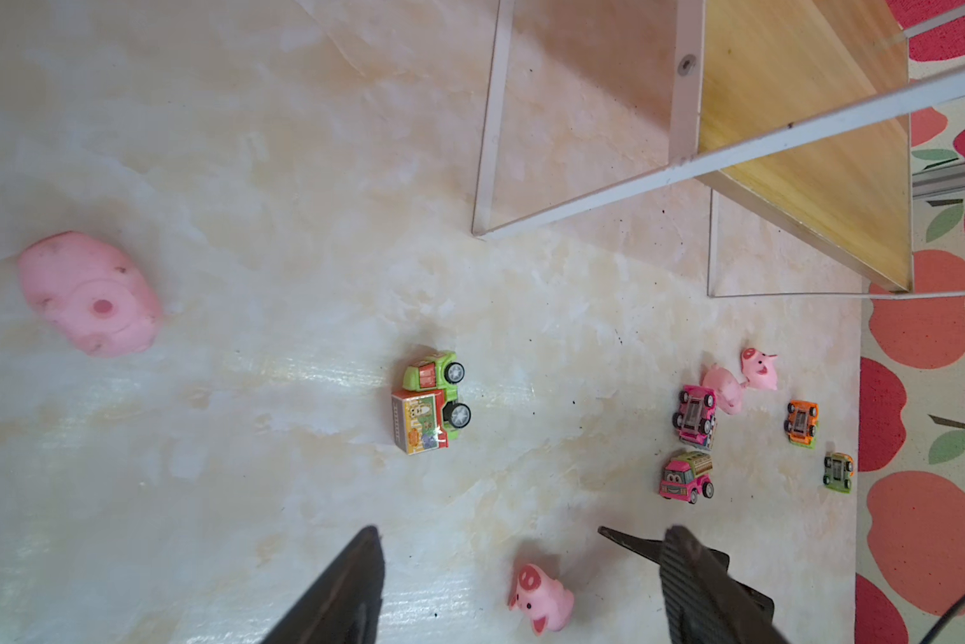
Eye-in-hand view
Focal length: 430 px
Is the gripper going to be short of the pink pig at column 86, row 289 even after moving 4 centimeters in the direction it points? yes
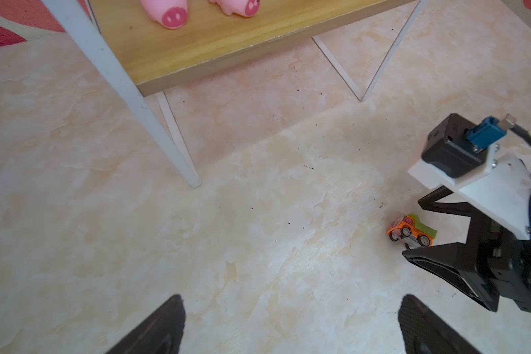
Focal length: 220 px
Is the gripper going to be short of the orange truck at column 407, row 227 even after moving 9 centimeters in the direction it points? yes
